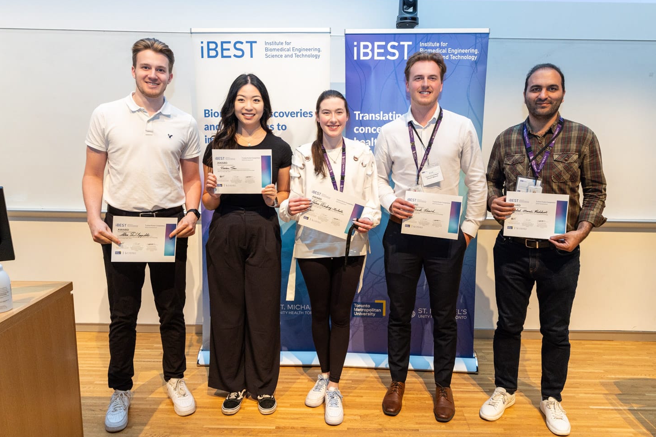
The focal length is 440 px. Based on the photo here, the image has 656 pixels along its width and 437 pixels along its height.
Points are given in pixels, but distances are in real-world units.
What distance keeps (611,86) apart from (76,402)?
4.12 meters

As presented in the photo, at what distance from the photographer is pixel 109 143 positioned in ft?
7.86

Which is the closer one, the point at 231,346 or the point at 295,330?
the point at 231,346

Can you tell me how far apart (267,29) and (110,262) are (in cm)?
177

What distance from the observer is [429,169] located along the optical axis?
244 cm

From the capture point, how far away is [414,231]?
2416 mm

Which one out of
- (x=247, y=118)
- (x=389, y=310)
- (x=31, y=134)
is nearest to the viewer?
(x=247, y=118)

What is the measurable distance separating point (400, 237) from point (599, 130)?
86.0 inches

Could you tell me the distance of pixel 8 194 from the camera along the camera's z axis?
3654mm

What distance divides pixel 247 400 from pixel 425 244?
1493 mm

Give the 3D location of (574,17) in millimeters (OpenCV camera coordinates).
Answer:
(1932, -1572, 3438)

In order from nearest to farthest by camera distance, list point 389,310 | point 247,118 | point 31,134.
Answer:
point 247,118, point 389,310, point 31,134

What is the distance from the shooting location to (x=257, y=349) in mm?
2587

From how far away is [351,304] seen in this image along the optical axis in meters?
2.60

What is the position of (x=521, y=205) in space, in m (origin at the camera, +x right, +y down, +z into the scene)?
(1.03, -0.07, 2.33)

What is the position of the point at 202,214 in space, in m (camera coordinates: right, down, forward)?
(-0.92, -0.03, 3.24)

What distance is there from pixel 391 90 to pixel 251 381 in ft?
6.90

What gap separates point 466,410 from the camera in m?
2.69

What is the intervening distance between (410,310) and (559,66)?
2.35m

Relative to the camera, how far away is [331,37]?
3451 millimetres

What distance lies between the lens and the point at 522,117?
11.5 ft

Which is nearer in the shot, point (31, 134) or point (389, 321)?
point (389, 321)
